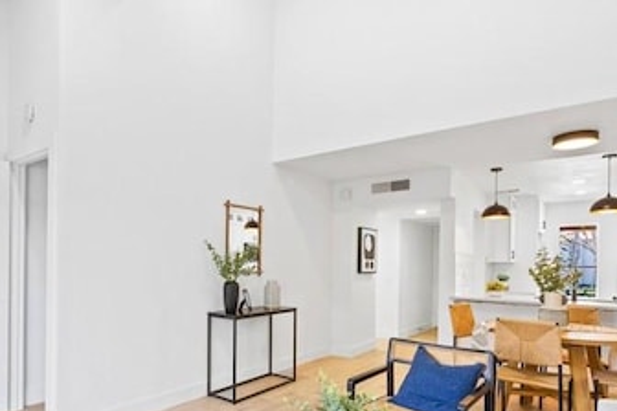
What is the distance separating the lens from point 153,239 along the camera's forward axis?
142 inches

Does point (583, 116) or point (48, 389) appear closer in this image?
point (48, 389)

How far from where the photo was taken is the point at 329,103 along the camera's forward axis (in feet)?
15.1

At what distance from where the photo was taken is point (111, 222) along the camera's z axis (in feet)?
10.7

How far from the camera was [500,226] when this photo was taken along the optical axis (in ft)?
28.2

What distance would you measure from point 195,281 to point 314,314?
2.05m

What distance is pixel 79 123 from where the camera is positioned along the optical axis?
3129 millimetres

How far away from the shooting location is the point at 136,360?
10.9 ft

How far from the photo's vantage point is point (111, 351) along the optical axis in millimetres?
3147

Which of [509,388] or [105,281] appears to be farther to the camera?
[509,388]

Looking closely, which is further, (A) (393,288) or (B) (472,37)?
(A) (393,288)

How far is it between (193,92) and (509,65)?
248cm

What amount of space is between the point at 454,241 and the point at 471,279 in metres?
1.91

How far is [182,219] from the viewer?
391cm

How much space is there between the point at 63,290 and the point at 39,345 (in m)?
1.06

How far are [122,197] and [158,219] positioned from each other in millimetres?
398

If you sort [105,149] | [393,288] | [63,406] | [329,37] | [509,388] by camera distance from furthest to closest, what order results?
[393,288], [329,37], [509,388], [105,149], [63,406]

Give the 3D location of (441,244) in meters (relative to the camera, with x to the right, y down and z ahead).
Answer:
(1.51, 0.51, 5.78)

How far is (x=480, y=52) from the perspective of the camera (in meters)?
3.82

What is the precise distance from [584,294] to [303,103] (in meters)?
6.97

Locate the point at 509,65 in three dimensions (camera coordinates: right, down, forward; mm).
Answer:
(1374, -963, 3702)

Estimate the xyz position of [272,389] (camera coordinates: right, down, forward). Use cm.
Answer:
(-36, 178, 422)

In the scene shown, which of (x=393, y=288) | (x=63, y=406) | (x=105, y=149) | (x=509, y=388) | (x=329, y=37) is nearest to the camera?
(x=63, y=406)
